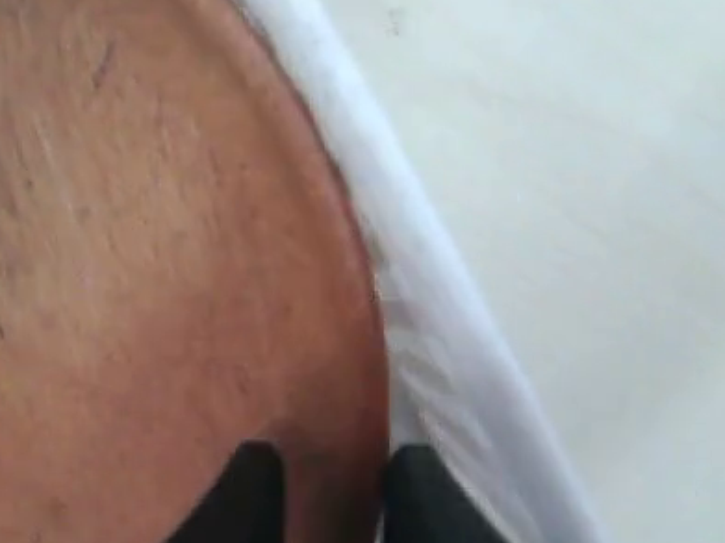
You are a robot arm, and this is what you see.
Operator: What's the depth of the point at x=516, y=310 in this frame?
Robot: roughly 0.185 metres
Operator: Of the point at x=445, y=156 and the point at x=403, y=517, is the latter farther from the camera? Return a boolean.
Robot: false
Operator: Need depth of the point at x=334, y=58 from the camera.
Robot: roughly 0.185 metres
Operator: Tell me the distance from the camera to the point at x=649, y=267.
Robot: roughly 0.185 metres
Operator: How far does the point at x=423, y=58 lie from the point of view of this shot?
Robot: roughly 0.187 metres
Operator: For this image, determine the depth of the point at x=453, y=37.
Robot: roughly 0.187 metres
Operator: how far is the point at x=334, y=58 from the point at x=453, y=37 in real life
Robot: roughly 0.024 metres
